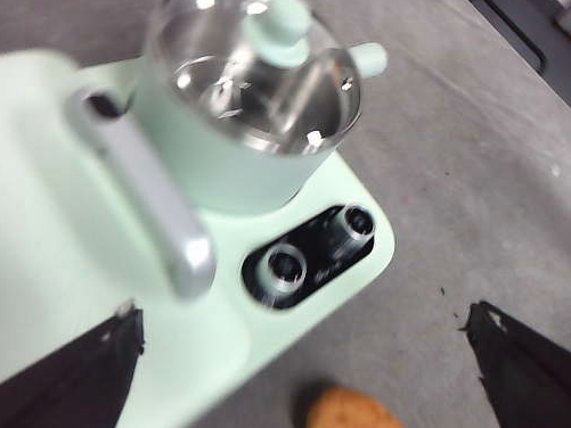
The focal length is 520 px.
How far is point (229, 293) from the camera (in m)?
0.356
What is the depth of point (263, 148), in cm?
32.6
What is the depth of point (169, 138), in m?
0.341
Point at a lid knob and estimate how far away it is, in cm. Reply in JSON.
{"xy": [274, 31], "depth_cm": 33.5}
